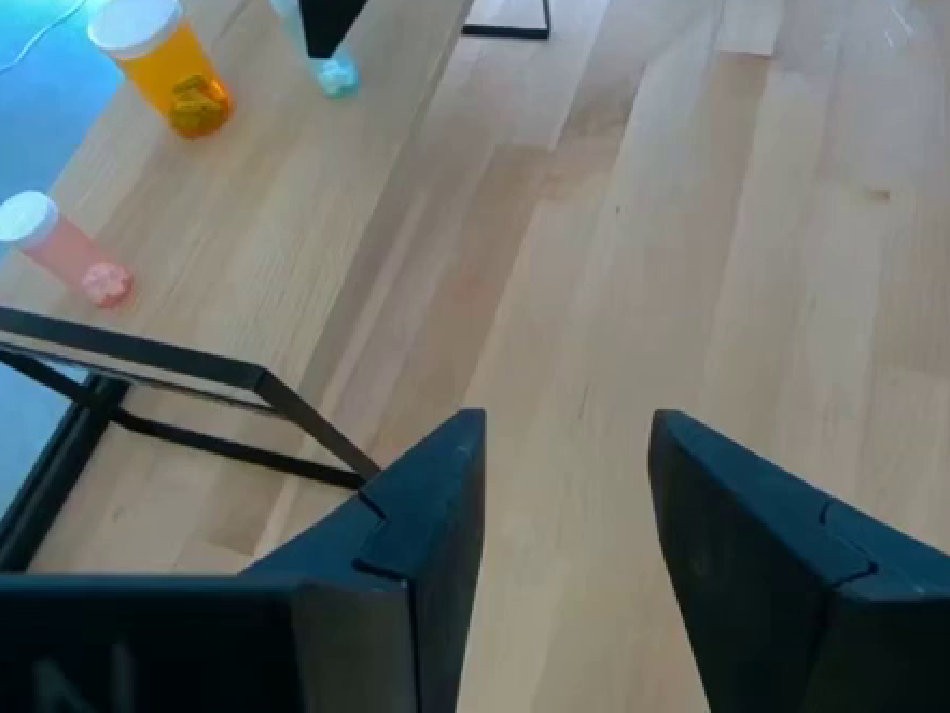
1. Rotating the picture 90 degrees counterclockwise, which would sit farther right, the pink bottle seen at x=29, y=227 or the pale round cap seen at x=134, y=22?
the pink bottle
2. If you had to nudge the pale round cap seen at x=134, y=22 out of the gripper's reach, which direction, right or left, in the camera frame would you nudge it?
left
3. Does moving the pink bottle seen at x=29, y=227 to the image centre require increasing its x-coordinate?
yes
